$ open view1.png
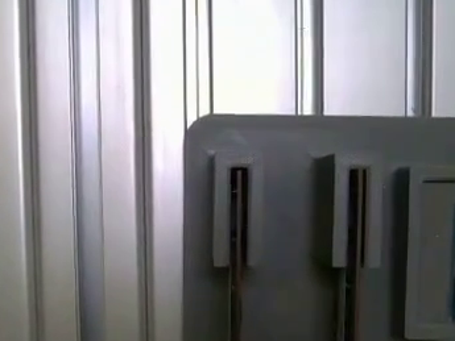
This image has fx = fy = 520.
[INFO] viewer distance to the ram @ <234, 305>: 17 cm
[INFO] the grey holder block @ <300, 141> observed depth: 18 cm
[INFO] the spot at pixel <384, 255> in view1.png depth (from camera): 18 cm
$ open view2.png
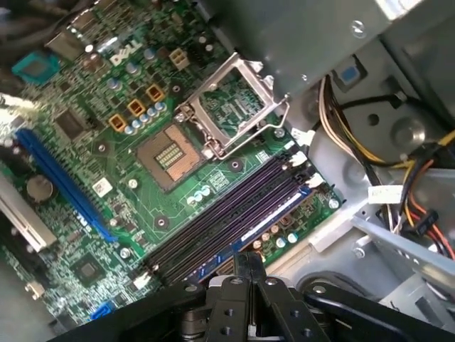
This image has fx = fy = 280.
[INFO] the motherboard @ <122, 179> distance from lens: 22 cm
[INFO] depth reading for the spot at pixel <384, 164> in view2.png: 22 cm
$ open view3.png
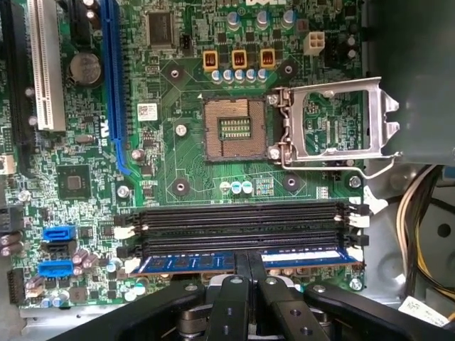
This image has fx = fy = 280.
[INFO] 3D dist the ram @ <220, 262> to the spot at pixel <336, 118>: 12 cm
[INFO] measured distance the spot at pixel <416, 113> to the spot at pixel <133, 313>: 16 cm
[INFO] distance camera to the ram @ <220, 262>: 18 cm
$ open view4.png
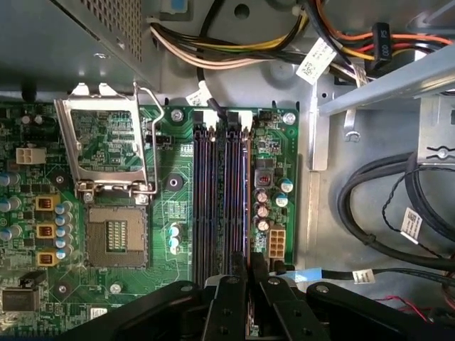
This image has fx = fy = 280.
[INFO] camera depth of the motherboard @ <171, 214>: 19 cm
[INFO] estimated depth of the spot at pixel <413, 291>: 20 cm
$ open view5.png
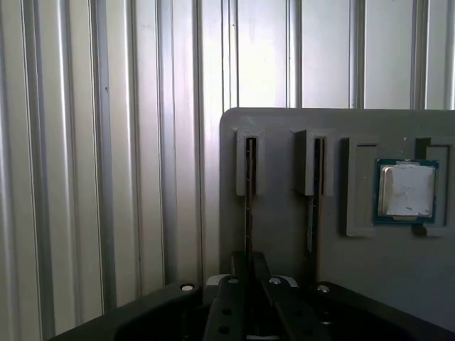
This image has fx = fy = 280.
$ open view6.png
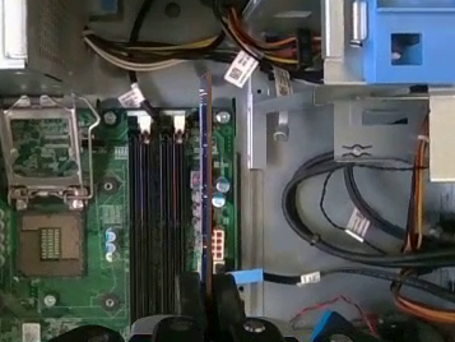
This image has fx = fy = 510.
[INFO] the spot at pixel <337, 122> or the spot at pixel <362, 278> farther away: The spot at pixel <362, 278>
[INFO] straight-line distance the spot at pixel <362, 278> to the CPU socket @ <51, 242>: 20 cm
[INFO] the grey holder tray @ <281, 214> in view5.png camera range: 17 cm
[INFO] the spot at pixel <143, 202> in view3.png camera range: 19 cm
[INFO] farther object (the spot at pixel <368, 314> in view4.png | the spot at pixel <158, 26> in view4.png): The spot at pixel <158, 26> in view4.png
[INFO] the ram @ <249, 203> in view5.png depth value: 16 cm
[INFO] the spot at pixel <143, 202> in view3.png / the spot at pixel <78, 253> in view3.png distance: 6 cm
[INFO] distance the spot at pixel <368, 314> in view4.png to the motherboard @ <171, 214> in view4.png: 13 cm
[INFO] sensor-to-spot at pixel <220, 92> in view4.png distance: 19 cm
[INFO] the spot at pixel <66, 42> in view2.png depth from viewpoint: 20 cm
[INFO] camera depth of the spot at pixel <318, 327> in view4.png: 8 cm
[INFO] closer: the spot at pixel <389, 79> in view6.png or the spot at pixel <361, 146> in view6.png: The spot at pixel <389, 79> in view6.png
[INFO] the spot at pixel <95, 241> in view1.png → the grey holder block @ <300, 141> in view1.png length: 8 cm
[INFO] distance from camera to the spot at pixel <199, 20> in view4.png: 18 cm
